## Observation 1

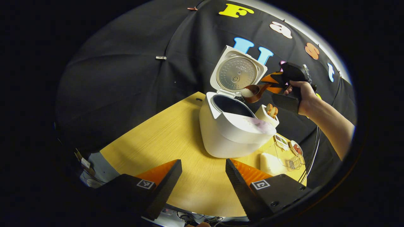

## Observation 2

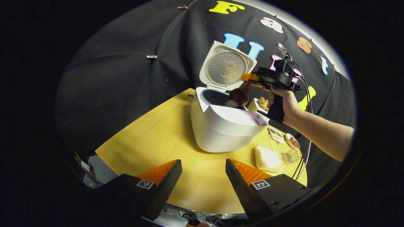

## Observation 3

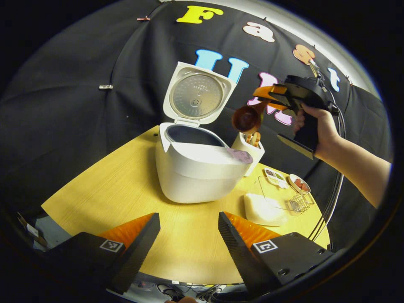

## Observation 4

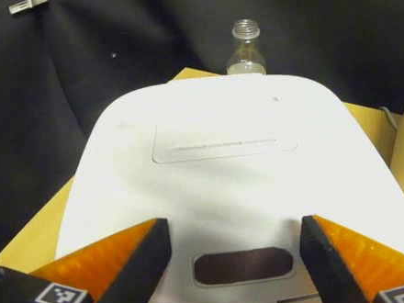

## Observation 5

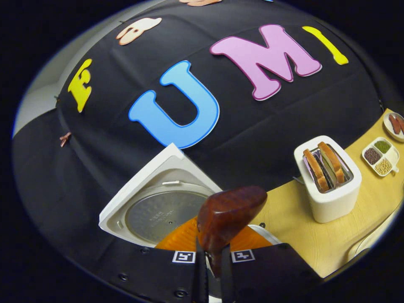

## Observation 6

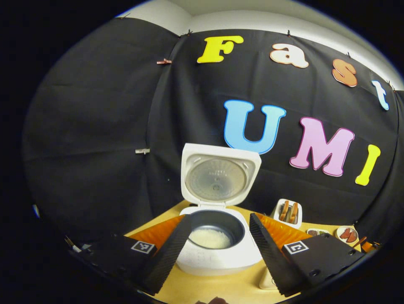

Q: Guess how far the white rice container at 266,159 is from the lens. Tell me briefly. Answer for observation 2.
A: It's roughly 325mm from the lens.
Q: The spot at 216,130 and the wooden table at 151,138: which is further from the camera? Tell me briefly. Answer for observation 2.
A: the wooden table at 151,138
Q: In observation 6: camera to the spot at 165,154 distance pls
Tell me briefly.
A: It's roughly 862mm from the lens.
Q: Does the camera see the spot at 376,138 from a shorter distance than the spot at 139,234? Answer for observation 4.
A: No
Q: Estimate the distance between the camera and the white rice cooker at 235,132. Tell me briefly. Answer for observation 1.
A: I'd say 240mm.
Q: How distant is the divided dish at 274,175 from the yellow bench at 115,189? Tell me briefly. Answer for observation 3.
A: ~785mm
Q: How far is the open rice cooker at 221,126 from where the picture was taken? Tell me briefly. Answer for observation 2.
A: Around 246mm.
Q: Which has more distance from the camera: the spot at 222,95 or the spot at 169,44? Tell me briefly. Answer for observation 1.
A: The spot at 169,44 is further away.
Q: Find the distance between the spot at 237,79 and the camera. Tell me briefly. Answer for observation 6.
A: 626mm or so.
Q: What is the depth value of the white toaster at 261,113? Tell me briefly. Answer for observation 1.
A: Roughly 517mm from the viewpoint.
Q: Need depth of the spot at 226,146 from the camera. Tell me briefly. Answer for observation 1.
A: About 279mm.
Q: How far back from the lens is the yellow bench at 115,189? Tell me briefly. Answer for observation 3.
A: Maybe 308mm.
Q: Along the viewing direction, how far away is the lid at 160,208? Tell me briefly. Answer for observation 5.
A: Around 181mm.
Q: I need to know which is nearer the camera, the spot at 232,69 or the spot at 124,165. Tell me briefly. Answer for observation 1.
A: I'd say the spot at 124,165.
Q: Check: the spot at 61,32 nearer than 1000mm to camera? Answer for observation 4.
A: Yes
